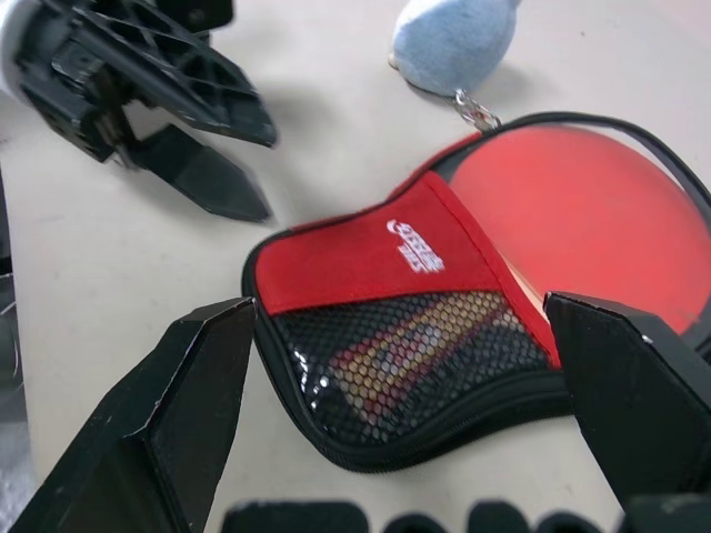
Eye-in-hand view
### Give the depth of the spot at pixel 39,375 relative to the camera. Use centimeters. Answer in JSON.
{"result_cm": 18.3}

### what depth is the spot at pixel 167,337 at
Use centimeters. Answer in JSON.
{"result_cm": 7.5}

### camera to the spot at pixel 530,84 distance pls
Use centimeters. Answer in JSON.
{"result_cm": 31.9}

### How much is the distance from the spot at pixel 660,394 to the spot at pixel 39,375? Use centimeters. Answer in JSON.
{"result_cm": 21.3}

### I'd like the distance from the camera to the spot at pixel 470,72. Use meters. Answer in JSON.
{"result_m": 0.274}

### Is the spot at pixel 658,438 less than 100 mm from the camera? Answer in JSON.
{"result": true}

